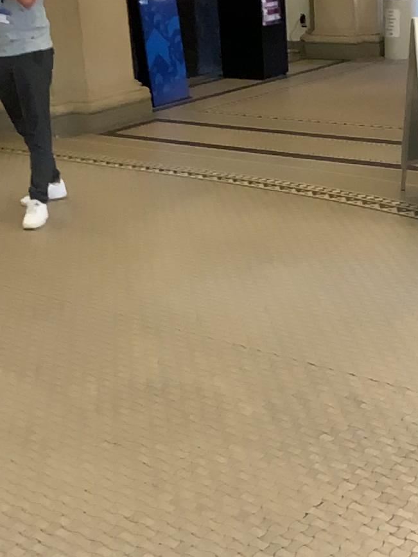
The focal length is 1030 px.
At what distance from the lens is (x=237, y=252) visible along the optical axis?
483cm

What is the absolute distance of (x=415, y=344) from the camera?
3.73 m

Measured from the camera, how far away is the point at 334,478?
2899 mm

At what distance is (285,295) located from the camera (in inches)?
168

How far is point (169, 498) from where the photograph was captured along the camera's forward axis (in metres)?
2.87

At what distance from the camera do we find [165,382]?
3.56 meters

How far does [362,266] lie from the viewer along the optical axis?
455 cm

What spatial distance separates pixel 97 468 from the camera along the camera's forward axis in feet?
9.98
